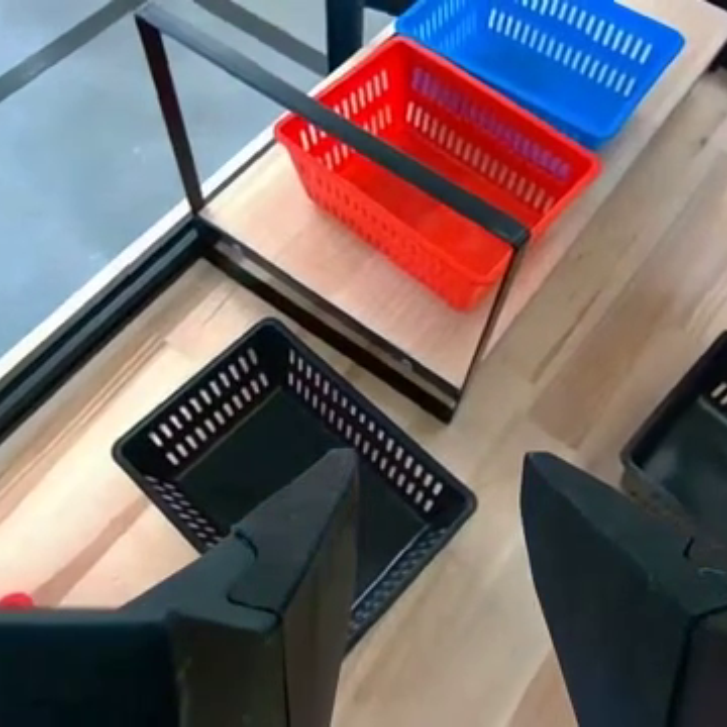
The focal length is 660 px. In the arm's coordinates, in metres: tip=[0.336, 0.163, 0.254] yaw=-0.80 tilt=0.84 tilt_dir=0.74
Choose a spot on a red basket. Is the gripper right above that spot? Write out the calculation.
Red basket: pixel (408, 97)
Going straight down, the gripper lands at: (397, 645)
Offset right in the picture: about 0.007 m
Offset up in the picture: about 0.327 m
Picture right, in the arm's axes = (cos(yaw), sin(yaw)) = (cos(-0.80), sin(-0.80)) = (0.697, -0.717)
Picture up, in the arm's axes = (-sin(yaw), cos(yaw)) = (0.717, 0.697)
Move = offset right * picture right + offset up * picture up = 0.007 * (0.697, -0.717) + 0.327 * (0.717, 0.697) = (0.239, 0.223) m
Goal = tip + move = (0.336, 0.163) + (0.239, 0.223) = (0.575, 0.386) m
Distance to move = sqrt(0.239^2 + 0.223^2) = 0.327 m
Lined up (within 0.02 m)? 0.327 >= 0.02, so no
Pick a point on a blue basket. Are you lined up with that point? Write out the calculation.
Blue basket: pixel (574, 57)
Going straight down, the gripper lands at: (397, 645)
Offset right in the picture: about 0.126 m
Offset up in the picture: about 0.379 m
Picture right, in the arm's axes = (cos(yaw), sin(yaw)) = (cos(-0.80), sin(-0.80)) = (0.697, -0.717)
Picture up, in the arm's axes = (-sin(yaw), cos(yaw)) = (0.717, 0.697)
Move = offset right * picture right + offset up * picture up = 0.126 * (0.697, -0.717) + 0.379 * (0.717, 0.697) = (0.360, 0.174) m
Goal = tip + move = (0.336, 0.163) + (0.360, 0.174) = (0.696, 0.337) m
Distance to move = sqrt(0.360^2 + 0.174^2) = 0.400 m
Lined up (within 0.02 m)? 0.400 >= 0.02, so no
